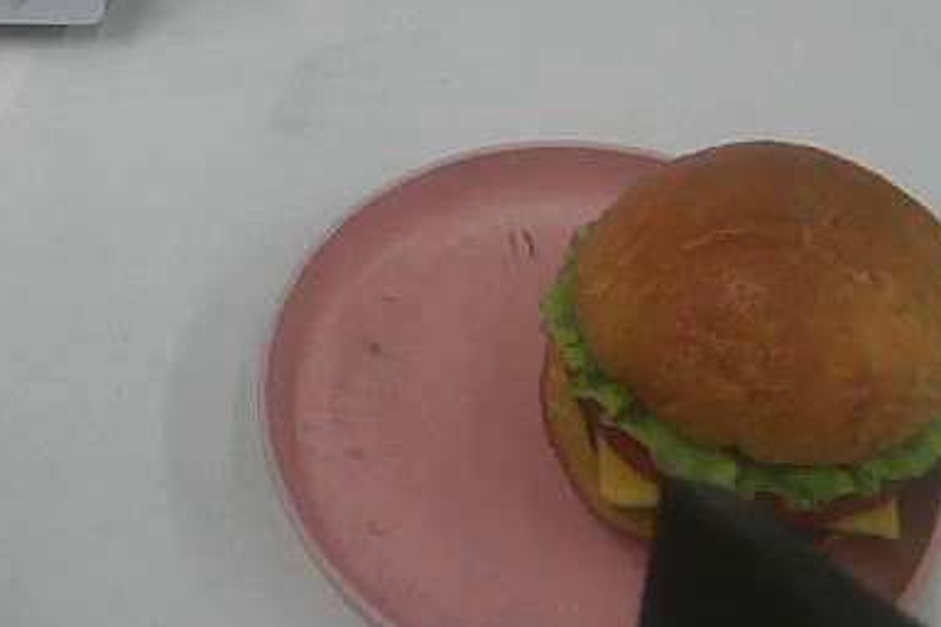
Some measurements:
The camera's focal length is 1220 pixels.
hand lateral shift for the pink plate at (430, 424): 0.05 m right.
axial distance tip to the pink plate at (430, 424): 0.25 m.
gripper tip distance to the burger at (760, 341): 0.22 m.
